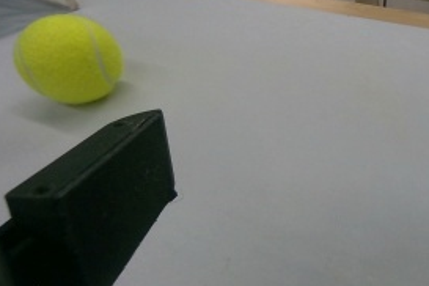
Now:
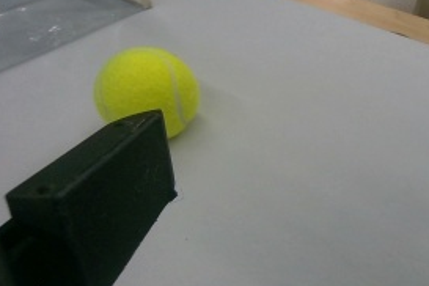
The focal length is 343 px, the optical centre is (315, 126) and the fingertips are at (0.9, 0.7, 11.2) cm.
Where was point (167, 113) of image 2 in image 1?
[89, 68]
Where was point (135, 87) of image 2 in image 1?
[54, 43]
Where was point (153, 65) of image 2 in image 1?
[71, 24]
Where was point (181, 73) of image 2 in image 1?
[101, 33]
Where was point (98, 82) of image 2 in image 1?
[16, 45]
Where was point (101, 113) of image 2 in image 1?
[22, 75]
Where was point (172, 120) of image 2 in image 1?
[95, 75]
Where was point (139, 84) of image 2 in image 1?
[57, 40]
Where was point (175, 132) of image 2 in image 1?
[103, 92]
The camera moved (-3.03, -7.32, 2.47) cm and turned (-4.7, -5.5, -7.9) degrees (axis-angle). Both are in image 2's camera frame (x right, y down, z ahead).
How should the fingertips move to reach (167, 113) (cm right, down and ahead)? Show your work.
Match in image 1: (89, 68)
Lens distortion: small
Without the rotation = (89, 68) rotated by (4.7, 5.5, 7.9) degrees = (141, 15)
Disparity in y = 15 - 113 = -98 px
Pixels from centre = 15 - 126 = -111 px
Depth = (focal length * move down - pixels from centre * move ahead) / disparity = (343 * (-7.32) - (-111) * 2.47) / (-98) = (-2510.76 - (-274.17)) / (-98) = -2236.59 / (-98) = 22.8 cm
Right of the camera = (x - centre x) * depth / focal length = (167 - 315) * 22.8 / 343 = -9.8 cm
Down from the camera = (y - centre y) * depth / focal length = (113 - 126) * 22.8 / 343 = -0.9 cm
From the fingertips = (right, down, depth) - fingertips = (-9.8, -0.9, 22.8) - (0.9, 0.7, 11.2) = (-10.7, -1.6, 11.6) cm
Between the fingers? no
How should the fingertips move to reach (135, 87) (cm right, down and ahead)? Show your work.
Match in image 1: (54, 43)
Lens distortion: small
Without the rotation = (54, 43) rotated by (4.7, 5.5, 7.9) degrees = (111, -13)
Disparity in y = -13 - 87 = -100 px
Pixels from centre = -13 - 126 = -139 px
Depth = (focal length * move down - pixels from centre * move ahead) / disparity = (343 * (-7.32) - (-139) * 2.47) / (-100) = (-2510.76 - (-343.33)) / (-100) = -2167.43 / (-100) = 21.7 cm
Right of the camera = (x - centre x) * depth / focal length = (135 - 315) * 21.7 / 343 = -11.4 cm
Down from the camera = (y - centre y) * depth / focal length = (87 - 126) * 21.7 / 343 = -2.5 cm
From the fingertips = (right, down, depth) - fingertips = (-11.4, -2.5, 21.7) - (0.9, 0.7, 11.2) = (-12.3, -3.2, 10.5) cm
Between the fingers? no
